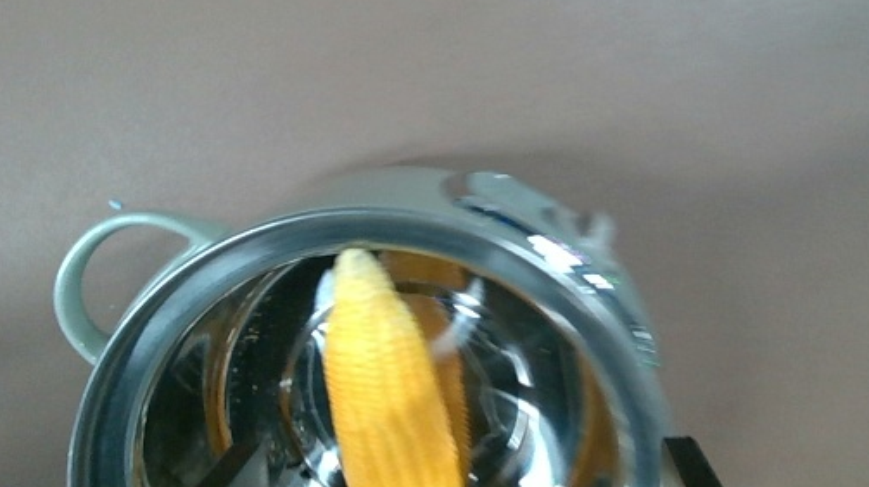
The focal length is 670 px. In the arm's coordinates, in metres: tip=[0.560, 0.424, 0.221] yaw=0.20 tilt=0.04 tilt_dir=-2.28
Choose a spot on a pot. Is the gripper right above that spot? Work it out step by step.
Pot: pixel (206, 366)
Where the gripper would land: (500, 257)
Gap right in the image ≈ -0.129 m
Gap up in the image ≈ -0.029 m
Image right, in the arm's axes = (cos(yaw), sin(yaw)) = (cos(0.20), sin(0.20)) = (0.980, 0.199)
Image up, in the arm's axes = (-sin(yaw), cos(yaw)) = (-0.199, 0.980)
Move = gap right × image right + gap up × image up = -0.129 × (0.980, 0.199) + (-0.029) × (-0.199, 0.980) = (-0.121, -0.054) m
Goal = tip + move = (0.560, 0.424) + (-0.121, -0.054) = (0.439, 0.370) m
Length of the move = √((-0.121)² + (-0.054)²) = 0.133 m
Lined up (within 0.02 m)? 0.133 ≥ 0.02, so no
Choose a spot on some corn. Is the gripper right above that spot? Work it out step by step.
Corn: pixel (398, 453)
Where the gripper would land: (500, 257)
Gap right in the image ≈ -0.037 m
Gap up in the image ≈ -0.051 m
Image right, in the arm's axes = (cos(yaw), sin(yaw)) = (cos(0.20), sin(0.20)) = (0.980, 0.199)
Image up, in the arm's axes = (-sin(yaw), cos(yaw)) = (-0.199, 0.980)
Move = gap right × image right + gap up × image up = -0.037 × (0.980, 0.199) + (-0.051) × (-0.199, 0.980) = (-0.026, -0.057) m
Goal = tip + move = (0.560, 0.424) + (-0.026, -0.057) = (0.534, 0.367) m
Length of the move = √((-0.026)² + (-0.057)²) = 0.063 m
Lined up (within 0.02 m)? 0.063 ≥ 0.02, so no
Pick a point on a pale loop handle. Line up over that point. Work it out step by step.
Pale loop handle: pixel (87, 339)
Where the gripper would land: (500, 257)
Gap right in the image ≈ -0.157 m
Gap up in the image ≈ -0.003 m
Image right, in the arm's axes = (cos(yaw), sin(yaw)) = (cos(0.20), sin(0.20)) = (0.980, 0.199)
Image up, in the arm's axes = (-sin(yaw), cos(yaw)) = (-0.199, 0.980)
Move = gap right × image right + gap up × image up = -0.157 × (0.980, 0.199) + (-0.003) × (-0.199, 0.980) = (-0.153, -0.034) m
Goal = tip + move = (0.560, 0.424) + (-0.153, -0.034) = (0.407, 0.390) m
Length of the move = √((-0.153)² + (-0.034)²) = 0.157 m
Already lined up (within 0.02 m)? 0.157 ≥ 0.02, so no
